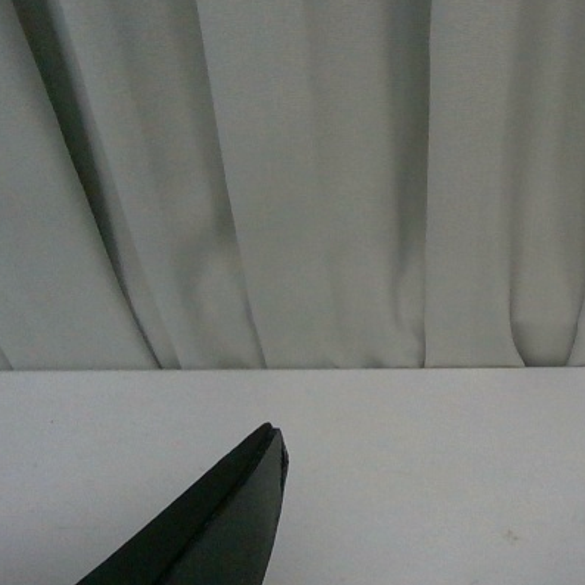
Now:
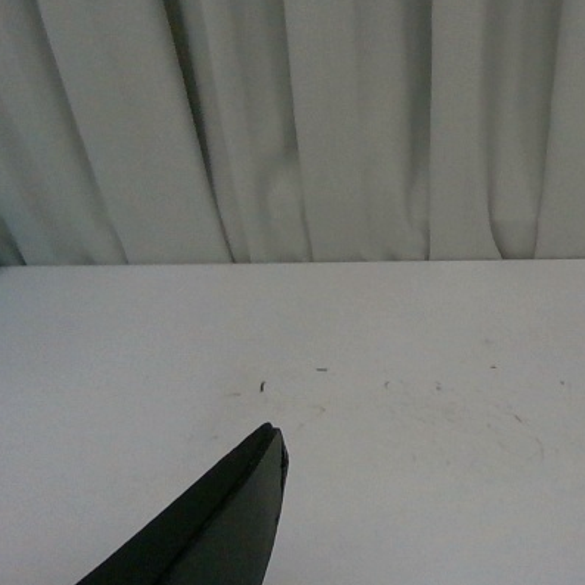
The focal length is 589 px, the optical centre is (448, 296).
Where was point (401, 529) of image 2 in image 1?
[403, 531]
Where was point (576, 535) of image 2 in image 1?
[579, 538]
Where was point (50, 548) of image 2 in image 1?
[53, 549]
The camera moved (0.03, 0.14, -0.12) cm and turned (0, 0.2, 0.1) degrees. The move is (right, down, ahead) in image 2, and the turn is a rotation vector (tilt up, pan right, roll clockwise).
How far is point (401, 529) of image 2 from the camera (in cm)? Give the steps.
Same point in image 1: (403, 531)
Lens distortion: small
Without the rotation = (403, 531) rotated by (0, -0.2, -0.1) degrees = (401, 531)
Shift in y = 531 - 529 = 2 px, too small to triangulate
Estimated depth ≈ 39.3 cm
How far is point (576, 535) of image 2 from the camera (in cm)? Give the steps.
Same point in image 1: (579, 538)
Lens distortion: small
Without the rotation = (579, 538) rotated by (0, -0.2, -0.1) degrees = (577, 538)
Shift in y = 538 - 535 = 3 px, too small to triangulate
Estimated depth ≈ 38.7 cm
